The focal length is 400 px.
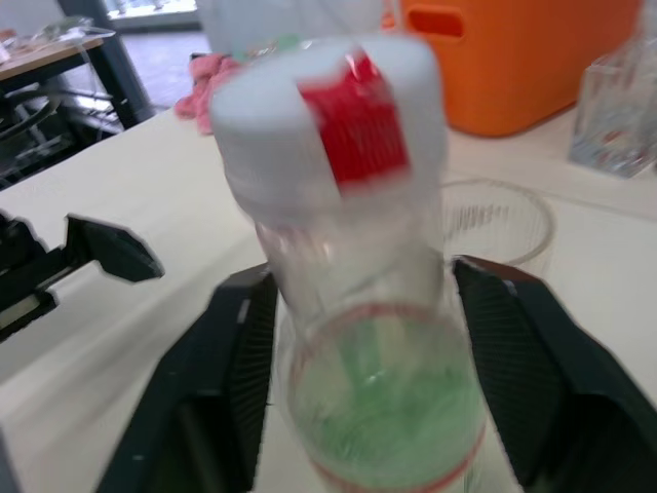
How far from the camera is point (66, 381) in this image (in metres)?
0.274

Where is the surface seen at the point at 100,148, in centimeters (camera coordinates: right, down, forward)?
(-36.3, -14.8, 63.0)

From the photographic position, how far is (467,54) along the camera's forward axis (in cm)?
36.9

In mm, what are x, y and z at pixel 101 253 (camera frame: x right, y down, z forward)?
(-118, 6, 206)

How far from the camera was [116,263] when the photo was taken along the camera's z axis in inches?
7.96

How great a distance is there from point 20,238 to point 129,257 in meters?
0.053

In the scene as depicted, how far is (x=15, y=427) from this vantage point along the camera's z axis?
0.251 m

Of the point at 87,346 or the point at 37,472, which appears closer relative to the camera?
the point at 37,472

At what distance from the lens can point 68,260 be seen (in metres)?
0.216

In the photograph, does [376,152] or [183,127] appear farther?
[183,127]

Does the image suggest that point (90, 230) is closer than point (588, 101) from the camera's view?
Yes

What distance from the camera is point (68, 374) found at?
0.279 m

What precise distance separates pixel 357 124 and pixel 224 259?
0.307 m

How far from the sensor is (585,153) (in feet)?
1.128

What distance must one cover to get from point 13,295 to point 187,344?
0.179 metres

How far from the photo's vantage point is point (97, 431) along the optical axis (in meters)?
0.240

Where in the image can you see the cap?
(329, 135)

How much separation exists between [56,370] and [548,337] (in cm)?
32.8
